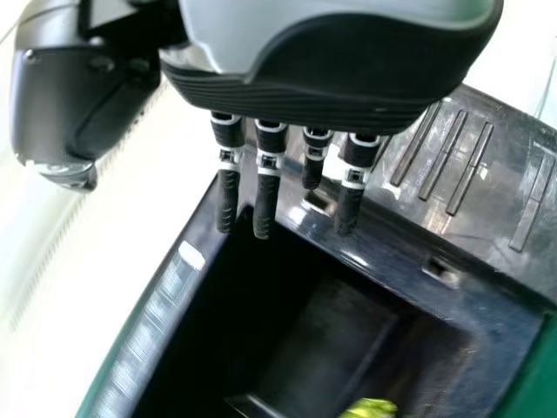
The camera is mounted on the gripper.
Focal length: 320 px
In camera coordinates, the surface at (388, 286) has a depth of 19.2cm.
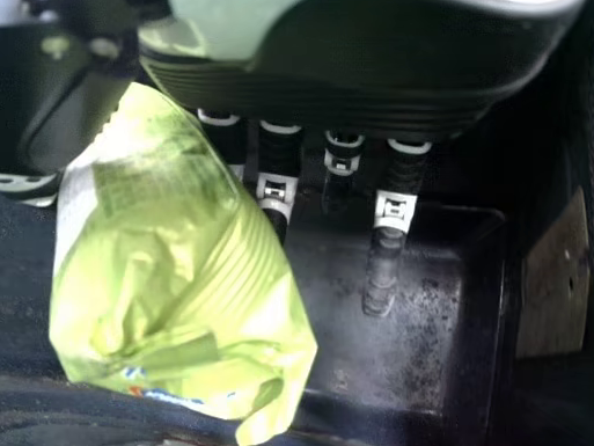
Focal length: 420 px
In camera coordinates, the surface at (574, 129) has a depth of 13.5cm.
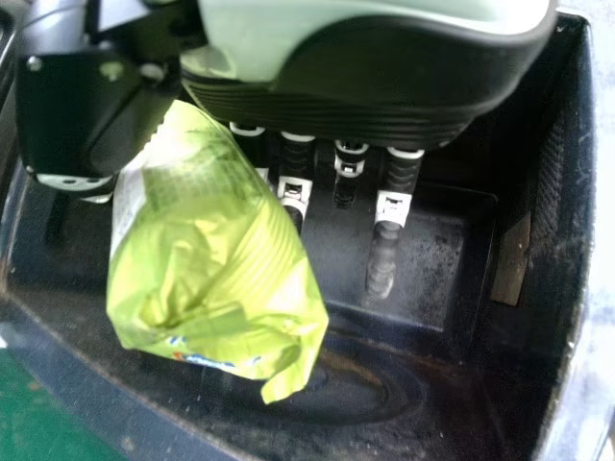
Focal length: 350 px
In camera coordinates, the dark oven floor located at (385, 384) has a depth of 24.6cm.
